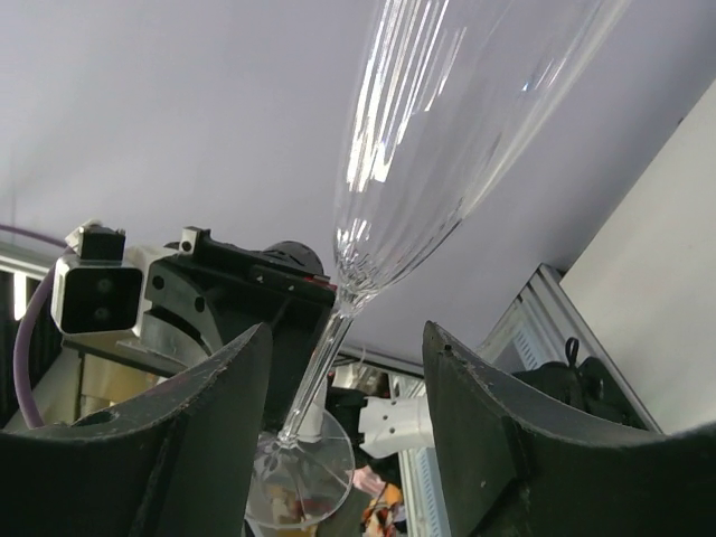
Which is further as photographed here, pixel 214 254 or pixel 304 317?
pixel 214 254

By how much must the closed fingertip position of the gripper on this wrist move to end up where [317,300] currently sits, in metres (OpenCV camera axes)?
(-0.018, -0.005, 0.083)

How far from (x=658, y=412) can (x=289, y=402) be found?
48.5 centimetres

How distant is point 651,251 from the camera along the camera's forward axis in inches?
21.61

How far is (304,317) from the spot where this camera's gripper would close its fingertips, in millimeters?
83

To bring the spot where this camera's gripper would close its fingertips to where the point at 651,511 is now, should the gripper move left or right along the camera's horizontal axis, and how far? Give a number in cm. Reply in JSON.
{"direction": "right", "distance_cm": 3.2}

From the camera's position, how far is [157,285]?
0.765 feet

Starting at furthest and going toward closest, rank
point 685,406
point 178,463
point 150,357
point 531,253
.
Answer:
point 531,253 > point 150,357 > point 685,406 > point 178,463

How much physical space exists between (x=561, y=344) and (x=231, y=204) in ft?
1.80

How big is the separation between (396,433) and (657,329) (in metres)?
0.33

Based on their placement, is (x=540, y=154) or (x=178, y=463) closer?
(x=178, y=463)

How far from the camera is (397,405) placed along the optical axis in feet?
1.74

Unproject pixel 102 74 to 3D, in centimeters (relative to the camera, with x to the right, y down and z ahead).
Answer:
(-34.3, -26.6, 58.2)

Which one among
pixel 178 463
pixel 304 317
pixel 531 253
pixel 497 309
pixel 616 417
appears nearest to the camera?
pixel 178 463

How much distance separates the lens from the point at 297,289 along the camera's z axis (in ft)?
0.77

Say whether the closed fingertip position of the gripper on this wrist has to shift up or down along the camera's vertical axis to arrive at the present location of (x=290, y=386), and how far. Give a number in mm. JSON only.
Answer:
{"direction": "down", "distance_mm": 26}

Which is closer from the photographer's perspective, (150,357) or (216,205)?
(150,357)

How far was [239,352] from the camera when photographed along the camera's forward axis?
4.32 inches

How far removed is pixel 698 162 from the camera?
0.52 meters

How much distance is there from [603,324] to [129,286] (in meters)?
0.57

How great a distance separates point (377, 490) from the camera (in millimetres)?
2432

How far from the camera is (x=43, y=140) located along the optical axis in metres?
0.63

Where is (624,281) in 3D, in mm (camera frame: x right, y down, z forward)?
(353, 12, 575)

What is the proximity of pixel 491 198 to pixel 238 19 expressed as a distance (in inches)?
17.15

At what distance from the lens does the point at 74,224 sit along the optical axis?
0.70 m

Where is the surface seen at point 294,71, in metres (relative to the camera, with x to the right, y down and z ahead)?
(-0.084, -0.268, 0.581)

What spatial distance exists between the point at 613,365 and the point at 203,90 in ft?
2.14
